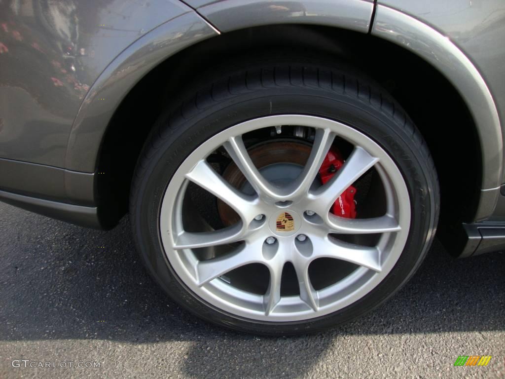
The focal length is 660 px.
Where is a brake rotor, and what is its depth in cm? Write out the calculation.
Pixel: (262, 163)
Edges: (217, 206), (302, 142)
Span in pixels = sqrt((302 - 217)^2 + (206 - 142)^2) = 106 px
Actual span ≈ 27.0 cm
Distance = focal length * actual span / span in pixels = 660 * 27.0 / 106 = 168.1 cm
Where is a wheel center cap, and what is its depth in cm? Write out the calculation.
Pixel: (285, 223)
Edges: (269, 225), (301, 220)
Span in pixels = sqrt((301 - 269)^2 + (225 - 220)^2) = 32 px
Actual span ≈ 7.9 cm
Distance = focal length * actual span / span in pixels = 660 * 7.9 / 32 = 162.9 cm
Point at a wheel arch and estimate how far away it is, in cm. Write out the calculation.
Pixel: (364, 63)
Edges: (97, 82), (497, 121)
Span in pixels = sqrt((497 - 97)^2 + (121 - 82)^2) = 402 px
Actual span ≈ 91.0 cm
Distance = focal length * actual span / span in pixels = 660 * 91.0 / 402 = 149.4 cm
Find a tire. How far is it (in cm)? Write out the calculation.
Pixel: (258, 105)
Edges: (129, 206), (435, 170)
Span in pixels = sqrt((435 - 129)^2 + (206 - 170)^2) = 308 px
Actual span ≈ 68.8 cm
Distance = focal length * actual span / span in pixels = 660 * 68.8 / 308 = 147.4 cm
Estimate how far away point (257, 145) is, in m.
1.67
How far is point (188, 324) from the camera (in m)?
1.75
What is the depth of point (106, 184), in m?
1.58
